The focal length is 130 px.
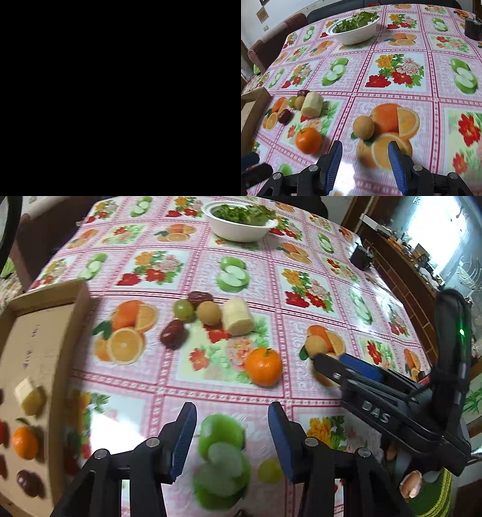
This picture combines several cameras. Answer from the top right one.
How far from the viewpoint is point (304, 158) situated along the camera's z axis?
0.150m

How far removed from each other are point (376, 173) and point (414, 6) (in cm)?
51.5

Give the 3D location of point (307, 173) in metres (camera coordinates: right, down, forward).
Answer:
(-0.035, 0.047, 0.066)

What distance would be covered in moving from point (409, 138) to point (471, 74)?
165 mm

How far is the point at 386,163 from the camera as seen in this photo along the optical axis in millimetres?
122

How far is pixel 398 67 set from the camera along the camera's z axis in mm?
216

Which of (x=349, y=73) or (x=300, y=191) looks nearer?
(x=300, y=191)

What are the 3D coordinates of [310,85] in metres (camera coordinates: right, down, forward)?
(-0.109, -0.029, 0.259)

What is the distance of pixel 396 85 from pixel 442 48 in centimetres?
15.3

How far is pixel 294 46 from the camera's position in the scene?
47.8 cm

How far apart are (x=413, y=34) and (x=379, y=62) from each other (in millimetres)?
160

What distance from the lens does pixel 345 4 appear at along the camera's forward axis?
1.178m

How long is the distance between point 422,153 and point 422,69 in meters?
0.141

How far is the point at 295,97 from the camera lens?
22.1cm

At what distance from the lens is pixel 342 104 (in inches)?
7.70

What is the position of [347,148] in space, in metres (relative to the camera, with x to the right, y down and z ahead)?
(-0.017, 0.061, 0.146)

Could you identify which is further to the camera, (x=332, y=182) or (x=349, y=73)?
(x=349, y=73)

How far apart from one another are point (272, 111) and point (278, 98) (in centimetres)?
4.0

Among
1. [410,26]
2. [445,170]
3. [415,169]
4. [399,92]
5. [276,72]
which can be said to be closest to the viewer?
[415,169]

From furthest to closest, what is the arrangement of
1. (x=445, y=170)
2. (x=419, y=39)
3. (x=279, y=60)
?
(x=279, y=60) → (x=419, y=39) → (x=445, y=170)

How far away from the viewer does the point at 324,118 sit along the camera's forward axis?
187mm

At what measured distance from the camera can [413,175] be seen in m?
0.067

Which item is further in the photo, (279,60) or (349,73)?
(279,60)
